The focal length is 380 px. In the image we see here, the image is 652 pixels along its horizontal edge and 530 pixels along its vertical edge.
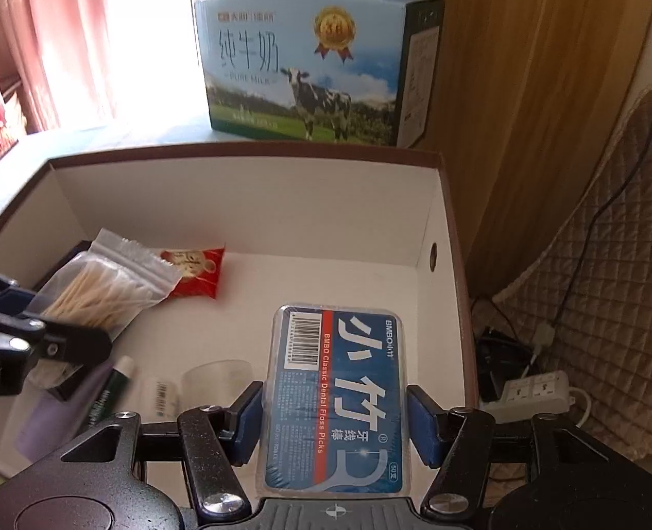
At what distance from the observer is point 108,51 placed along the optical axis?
1.168 meters

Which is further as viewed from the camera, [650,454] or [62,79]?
[62,79]

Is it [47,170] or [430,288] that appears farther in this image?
[47,170]

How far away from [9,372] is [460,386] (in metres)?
0.175

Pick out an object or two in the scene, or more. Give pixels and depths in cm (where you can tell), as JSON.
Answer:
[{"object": "green tube", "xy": [113, 392], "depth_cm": 24.6}, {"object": "clear cup", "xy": [218, 379]}, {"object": "power strip", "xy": [532, 392], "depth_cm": 48.6}]

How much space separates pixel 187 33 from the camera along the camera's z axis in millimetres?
1363

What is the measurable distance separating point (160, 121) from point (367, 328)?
574 mm

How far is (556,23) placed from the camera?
1.353 feet

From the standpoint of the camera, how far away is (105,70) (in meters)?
1.233

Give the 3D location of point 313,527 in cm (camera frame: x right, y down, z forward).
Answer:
(-0.2, 4.0, 4.9)

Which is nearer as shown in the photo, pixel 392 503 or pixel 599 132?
pixel 392 503

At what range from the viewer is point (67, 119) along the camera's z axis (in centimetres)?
138.6

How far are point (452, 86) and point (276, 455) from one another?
57.8 centimetres

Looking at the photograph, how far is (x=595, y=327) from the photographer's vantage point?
1.562 feet

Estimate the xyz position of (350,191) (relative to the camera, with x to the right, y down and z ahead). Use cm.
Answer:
(1.8, -5.4, 28.1)

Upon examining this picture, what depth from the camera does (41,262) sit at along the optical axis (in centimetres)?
28.7

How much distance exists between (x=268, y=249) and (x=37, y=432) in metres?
0.250

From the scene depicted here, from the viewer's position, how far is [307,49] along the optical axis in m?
0.365
